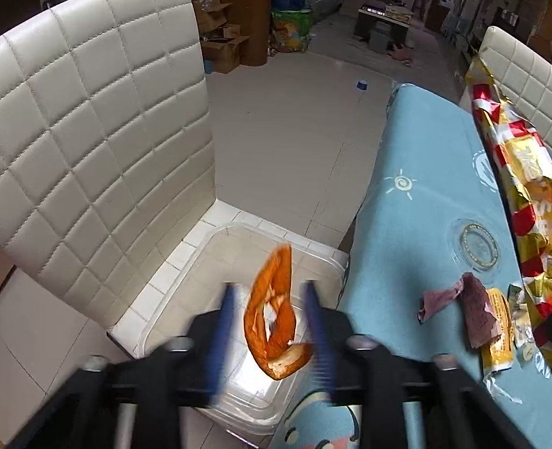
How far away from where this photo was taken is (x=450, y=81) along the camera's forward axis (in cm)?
240.6

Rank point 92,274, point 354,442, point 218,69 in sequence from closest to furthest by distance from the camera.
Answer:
point 354,442, point 92,274, point 218,69

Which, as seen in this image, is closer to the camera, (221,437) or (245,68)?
(221,437)

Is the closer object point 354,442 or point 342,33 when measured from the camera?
point 354,442

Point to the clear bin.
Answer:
(195,273)

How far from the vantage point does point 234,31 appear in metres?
1.704

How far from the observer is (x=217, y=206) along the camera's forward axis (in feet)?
2.132

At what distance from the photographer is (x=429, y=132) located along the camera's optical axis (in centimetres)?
38.5

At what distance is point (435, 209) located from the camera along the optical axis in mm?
296

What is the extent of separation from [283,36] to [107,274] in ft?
7.765

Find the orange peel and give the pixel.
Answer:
(273, 320)

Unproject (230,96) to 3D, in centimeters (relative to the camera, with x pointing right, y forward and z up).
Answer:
(-29.0, 170.0, 82.1)

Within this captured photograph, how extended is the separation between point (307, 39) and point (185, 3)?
7.733 feet

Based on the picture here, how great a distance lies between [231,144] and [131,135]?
1137mm

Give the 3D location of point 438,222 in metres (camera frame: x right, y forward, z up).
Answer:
(0.181, 0.285, 0.001)

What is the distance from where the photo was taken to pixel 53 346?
2.525 ft

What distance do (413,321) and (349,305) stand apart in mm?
61

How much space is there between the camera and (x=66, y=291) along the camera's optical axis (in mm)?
309

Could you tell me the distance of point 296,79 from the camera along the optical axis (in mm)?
1906
